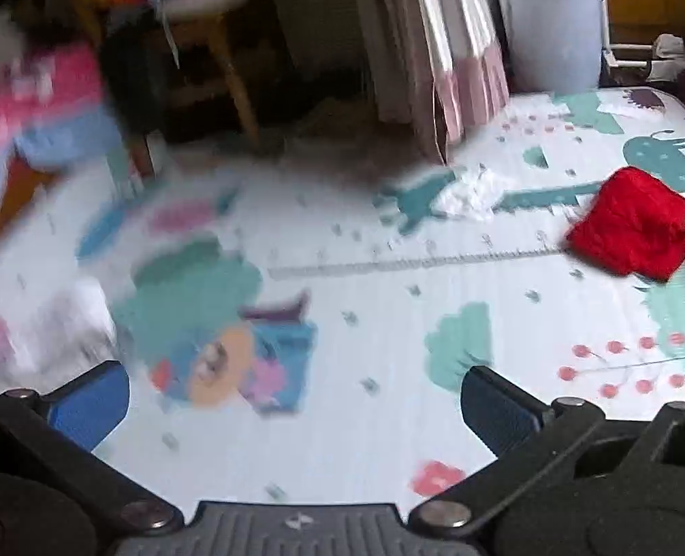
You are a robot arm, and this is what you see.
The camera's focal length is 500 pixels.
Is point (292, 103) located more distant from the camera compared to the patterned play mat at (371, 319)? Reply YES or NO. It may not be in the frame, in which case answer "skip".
YES.
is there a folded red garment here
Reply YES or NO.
YES.
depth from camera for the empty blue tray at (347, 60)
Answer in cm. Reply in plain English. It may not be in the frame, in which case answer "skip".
skip
